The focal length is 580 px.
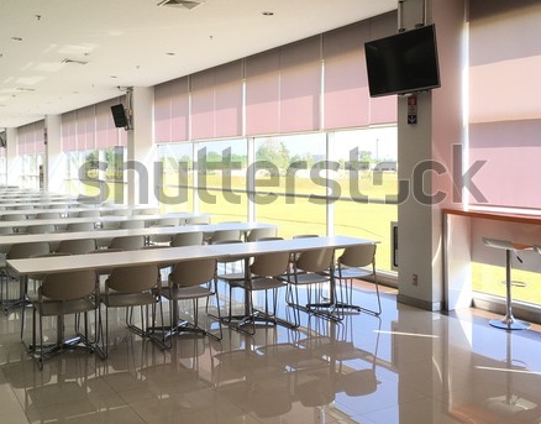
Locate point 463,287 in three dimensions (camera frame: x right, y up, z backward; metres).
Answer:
(2.13, -0.83, -6.32)

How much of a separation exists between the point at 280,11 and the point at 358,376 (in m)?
4.39

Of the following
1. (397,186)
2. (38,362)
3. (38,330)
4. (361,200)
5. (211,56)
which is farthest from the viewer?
(211,56)

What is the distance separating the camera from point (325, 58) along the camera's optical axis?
812cm

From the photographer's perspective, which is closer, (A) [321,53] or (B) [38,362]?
(B) [38,362]

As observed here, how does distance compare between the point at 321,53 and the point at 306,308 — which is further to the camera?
the point at 321,53

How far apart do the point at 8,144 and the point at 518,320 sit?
24.9 m

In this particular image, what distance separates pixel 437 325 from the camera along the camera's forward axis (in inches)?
222

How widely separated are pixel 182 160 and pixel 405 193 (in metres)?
8.13

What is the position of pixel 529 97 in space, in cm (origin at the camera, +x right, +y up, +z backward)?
(260, 115, -568)

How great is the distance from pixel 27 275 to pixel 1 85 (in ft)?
29.7

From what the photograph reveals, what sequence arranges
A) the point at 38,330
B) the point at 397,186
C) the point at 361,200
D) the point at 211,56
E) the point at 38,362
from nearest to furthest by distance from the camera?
the point at 38,362 → the point at 38,330 → the point at 397,186 → the point at 361,200 → the point at 211,56

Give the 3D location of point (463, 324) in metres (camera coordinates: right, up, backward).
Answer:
(1.91, -1.11, -5.69)

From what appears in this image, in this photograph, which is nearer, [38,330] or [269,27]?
[38,330]

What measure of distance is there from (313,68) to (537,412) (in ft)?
19.5

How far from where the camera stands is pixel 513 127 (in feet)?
19.2

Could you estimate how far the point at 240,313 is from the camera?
20.3ft

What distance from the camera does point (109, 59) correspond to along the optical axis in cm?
960

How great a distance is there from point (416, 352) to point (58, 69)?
8.49 metres

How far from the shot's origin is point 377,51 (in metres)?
6.29

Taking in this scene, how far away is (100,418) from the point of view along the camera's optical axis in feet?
11.6

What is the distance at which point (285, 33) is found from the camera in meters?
7.96

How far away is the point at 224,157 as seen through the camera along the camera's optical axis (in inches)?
503
